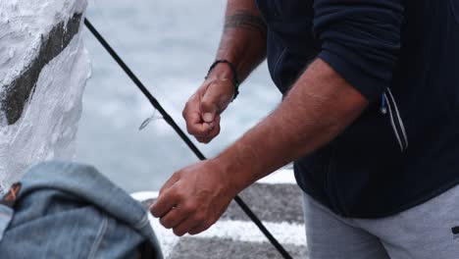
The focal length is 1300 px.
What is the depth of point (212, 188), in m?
1.773
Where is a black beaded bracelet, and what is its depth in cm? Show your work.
Position in the image: (233, 75)
Endpoints: (216, 61), (238, 93)
Size in pixels = sqrt((238 - 216)^2 + (93 - 61)^2) = 39 px
Actual size: about 6.5 cm
Depth = focal length * actual size / size in pixels = 1300 * 6.5 / 39 = 216.7 cm
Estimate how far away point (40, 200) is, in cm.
143.9
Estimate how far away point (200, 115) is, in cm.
204.2
